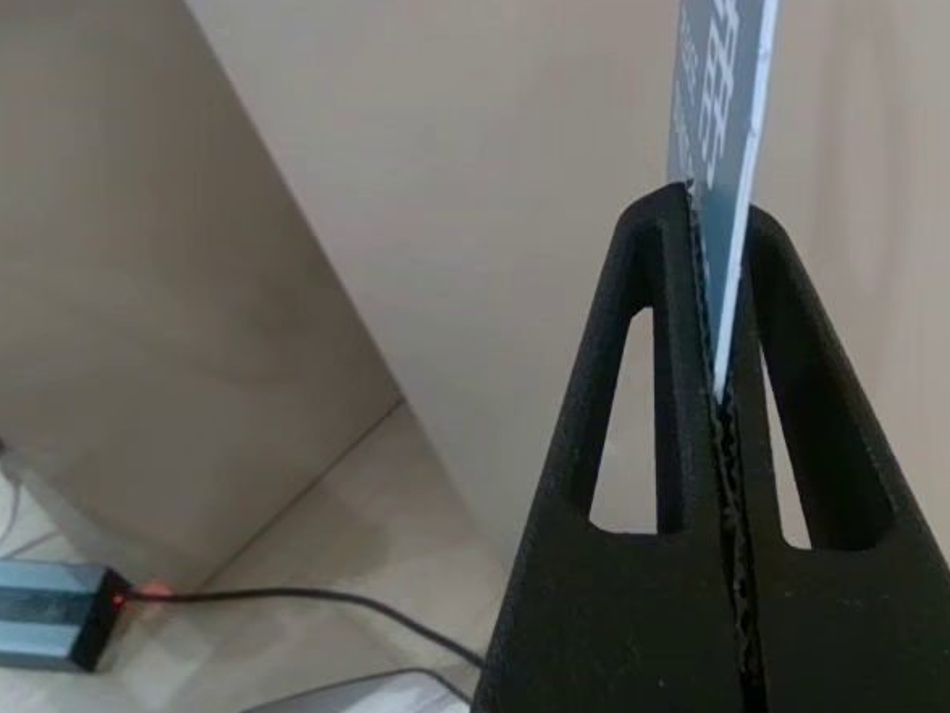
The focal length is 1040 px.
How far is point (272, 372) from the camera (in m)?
1.053
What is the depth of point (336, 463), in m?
1.158
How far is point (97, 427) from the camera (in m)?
0.918
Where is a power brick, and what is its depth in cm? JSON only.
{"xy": [16, 611], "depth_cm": 104.3}
